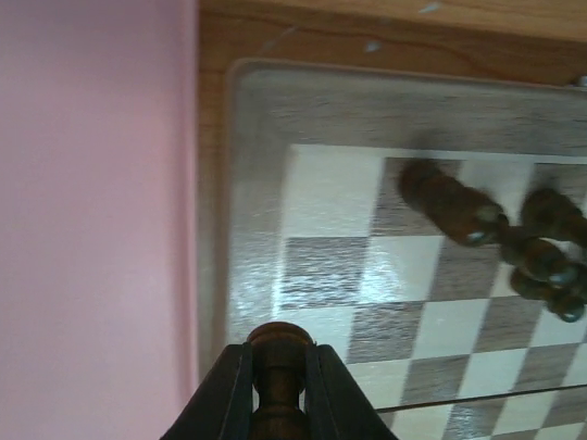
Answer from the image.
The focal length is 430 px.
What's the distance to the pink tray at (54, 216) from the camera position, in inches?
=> 5.7 inches from the camera.
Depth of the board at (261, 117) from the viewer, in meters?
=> Maybe 0.127 meters.
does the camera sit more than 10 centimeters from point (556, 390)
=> yes
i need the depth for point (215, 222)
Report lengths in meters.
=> About 0.155 meters from the camera.
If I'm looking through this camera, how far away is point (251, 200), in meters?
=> The camera is 0.137 meters from point (251, 200).
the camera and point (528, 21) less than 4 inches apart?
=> no
